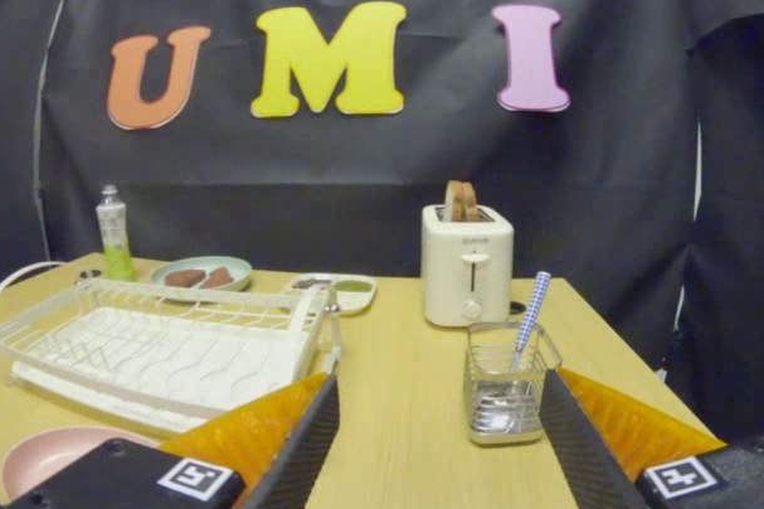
A person stands in front of the camera, facing it. Which of their hands, right or left, is farther from the dish rack at (160, 353)?
Answer:
Left
Sweeping your eyes across from the right edge, would the dish rack at (160, 353) be seen after or before the midpoint?
Answer:
After
